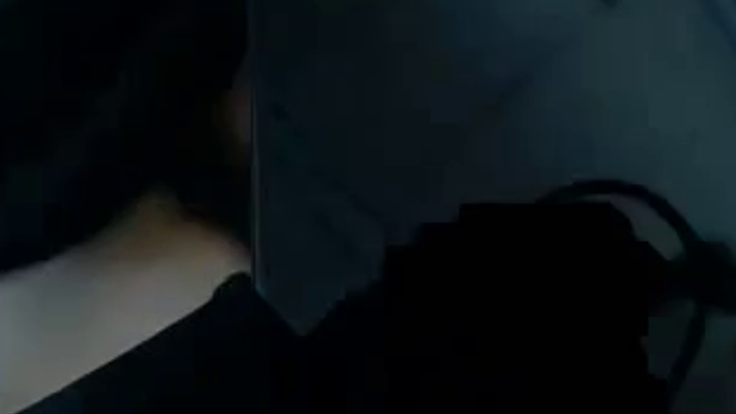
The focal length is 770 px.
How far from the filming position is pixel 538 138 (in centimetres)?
9.3

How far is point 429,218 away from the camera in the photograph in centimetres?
9.5

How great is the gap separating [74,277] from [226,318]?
0.19 meters

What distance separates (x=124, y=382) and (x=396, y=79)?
0.05 meters

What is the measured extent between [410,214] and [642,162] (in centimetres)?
2.9

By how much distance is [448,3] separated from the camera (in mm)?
98

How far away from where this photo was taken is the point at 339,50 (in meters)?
0.10

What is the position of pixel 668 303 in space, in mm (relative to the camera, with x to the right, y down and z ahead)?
(36, 11, 87)

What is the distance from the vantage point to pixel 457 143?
9.6 centimetres

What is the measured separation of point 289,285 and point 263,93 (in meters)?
0.03

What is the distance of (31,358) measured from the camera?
280 mm

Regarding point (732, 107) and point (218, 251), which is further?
point (218, 251)

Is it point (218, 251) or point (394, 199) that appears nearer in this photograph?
point (394, 199)

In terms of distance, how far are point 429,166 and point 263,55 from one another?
0.03m

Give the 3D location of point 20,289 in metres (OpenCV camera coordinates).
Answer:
(-0.121, 0.029, 0.289)

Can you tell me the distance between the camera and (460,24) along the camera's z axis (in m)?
0.10

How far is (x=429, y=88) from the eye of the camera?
9.8cm

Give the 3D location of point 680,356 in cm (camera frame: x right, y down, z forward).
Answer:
(3.6, 1.7, 8.6)

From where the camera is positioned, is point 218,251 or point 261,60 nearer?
point 261,60

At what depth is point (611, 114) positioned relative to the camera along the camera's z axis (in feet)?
0.30

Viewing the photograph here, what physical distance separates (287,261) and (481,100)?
0.103 ft
